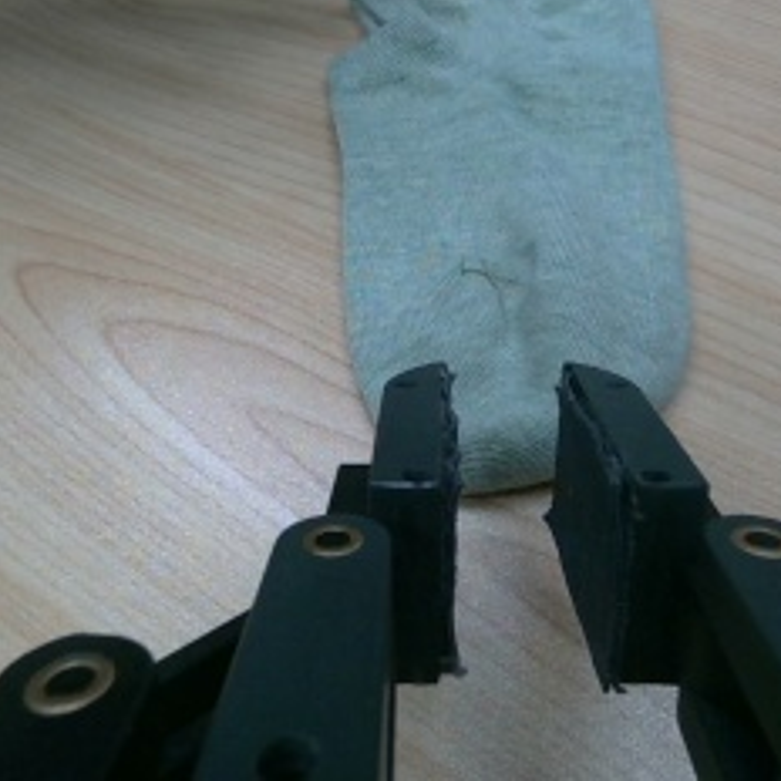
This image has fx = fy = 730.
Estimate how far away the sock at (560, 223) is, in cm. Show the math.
Real span ≈ 7.5 cm
Edges: (345, 239), (677, 215)
Span in pixels = √((677 - 345)² + (239 - 215)²) = 333 px
Depth = focal length · real span / span in pixels = 730 · 7.5 / 333 = 16.4 cm
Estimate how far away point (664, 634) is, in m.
0.074
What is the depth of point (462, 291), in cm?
15.4
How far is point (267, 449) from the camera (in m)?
0.136
